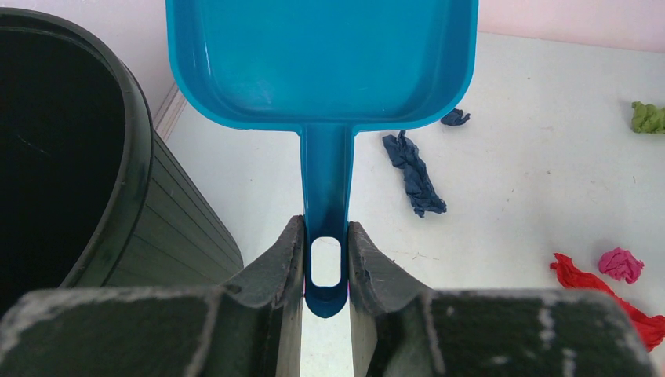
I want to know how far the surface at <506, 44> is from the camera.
Roughly 533 millimetres from the viewpoint.
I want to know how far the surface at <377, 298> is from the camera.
Roughly 69 millimetres from the viewpoint.
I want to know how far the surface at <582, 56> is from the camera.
Roughly 516 millimetres from the viewpoint.
